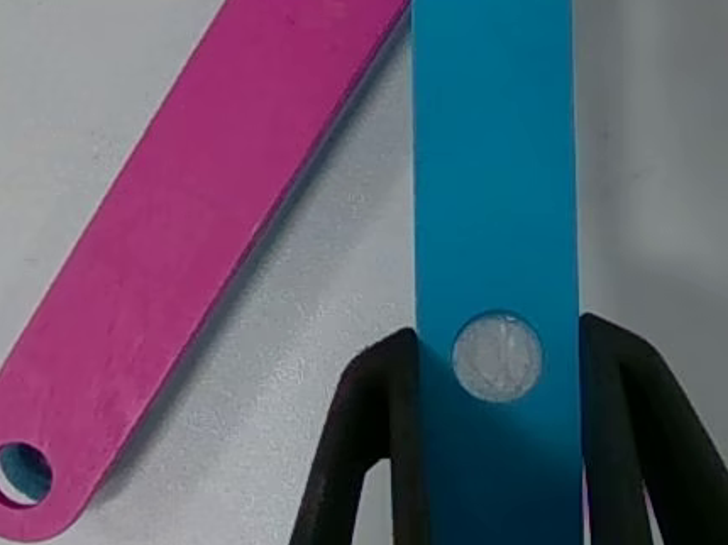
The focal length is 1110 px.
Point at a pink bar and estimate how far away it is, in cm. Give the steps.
Location: (198, 180)
Edges: (164, 99), (297, 180)
Apparent span = sqrt((297 - 164)^2 + (180 - 99)^2) = 156 px
True span: about 2.0 cm
Depth = focal length * true span / apparent span = 1110 * 2.0 / 156 = 14.2 cm
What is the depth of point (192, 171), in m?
0.14
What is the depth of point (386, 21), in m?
0.14
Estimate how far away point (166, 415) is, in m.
0.16
